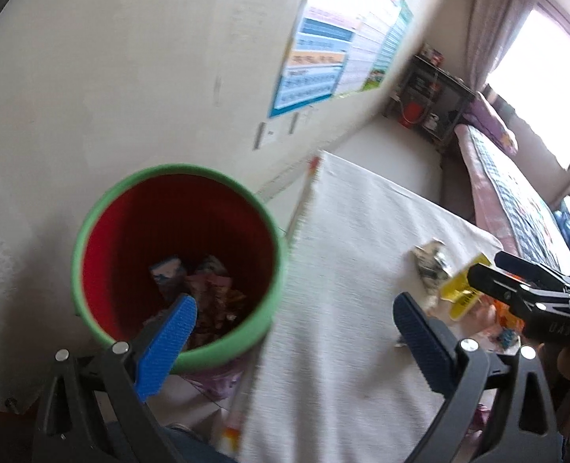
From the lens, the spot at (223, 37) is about 297 mm away.
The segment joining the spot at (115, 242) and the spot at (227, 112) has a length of 333 mm.
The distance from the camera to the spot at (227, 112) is 450 mm.
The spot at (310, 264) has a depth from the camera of 289 mm.
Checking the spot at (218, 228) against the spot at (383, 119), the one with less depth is the spot at (218, 228).
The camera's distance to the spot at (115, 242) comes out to 274 mm.
